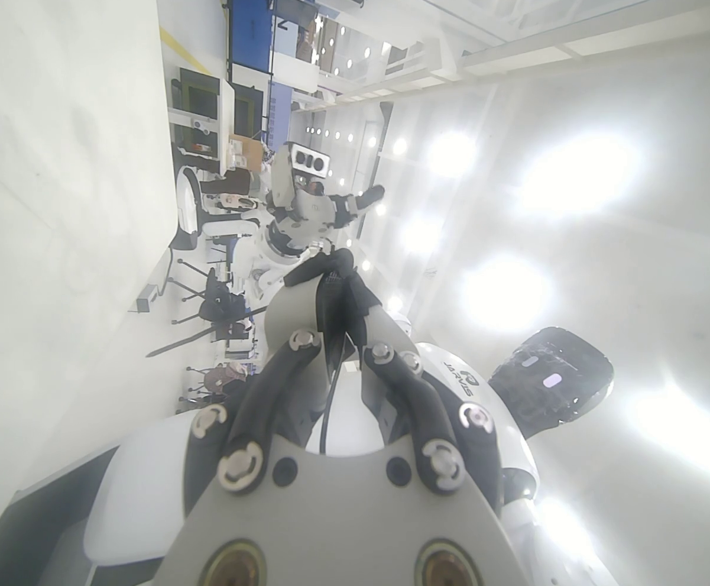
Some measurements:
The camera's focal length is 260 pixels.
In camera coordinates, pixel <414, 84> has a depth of four hundred sixty-two centimetres.
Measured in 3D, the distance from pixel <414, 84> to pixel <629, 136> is three hundred fifty-eight centimetres.
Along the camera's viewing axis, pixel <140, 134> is forty-three centimetres out.
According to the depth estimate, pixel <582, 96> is two hundred sixty-six centimetres from the camera.
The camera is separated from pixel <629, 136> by two hundred thirty-three centimetres.
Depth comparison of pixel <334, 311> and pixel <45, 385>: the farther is pixel <45, 385>.
